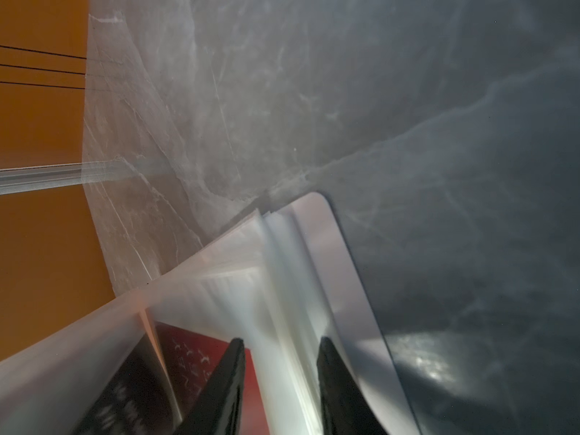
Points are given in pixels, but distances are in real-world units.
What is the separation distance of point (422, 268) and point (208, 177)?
0.384ft

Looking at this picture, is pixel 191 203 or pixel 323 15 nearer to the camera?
pixel 323 15

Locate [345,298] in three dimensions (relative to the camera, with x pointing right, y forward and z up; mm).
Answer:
(20, 90, -27)

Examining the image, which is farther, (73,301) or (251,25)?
(73,301)

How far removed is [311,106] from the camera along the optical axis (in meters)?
0.08

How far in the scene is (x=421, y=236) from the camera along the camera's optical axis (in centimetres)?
6.7

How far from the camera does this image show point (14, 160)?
0.52 meters

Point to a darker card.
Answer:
(120, 400)

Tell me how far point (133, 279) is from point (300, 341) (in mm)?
381

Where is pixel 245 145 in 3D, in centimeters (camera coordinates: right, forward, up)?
(-2.1, 11.2, 3.1)

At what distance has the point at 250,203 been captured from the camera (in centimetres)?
11.9

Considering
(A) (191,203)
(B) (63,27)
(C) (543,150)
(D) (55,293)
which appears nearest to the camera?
(C) (543,150)

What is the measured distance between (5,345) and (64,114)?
0.48 m

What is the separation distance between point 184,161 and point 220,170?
0.04m

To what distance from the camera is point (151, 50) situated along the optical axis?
16.0 cm

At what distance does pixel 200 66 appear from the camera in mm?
123

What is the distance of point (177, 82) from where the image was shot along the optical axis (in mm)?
144

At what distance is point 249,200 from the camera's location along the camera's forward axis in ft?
0.39
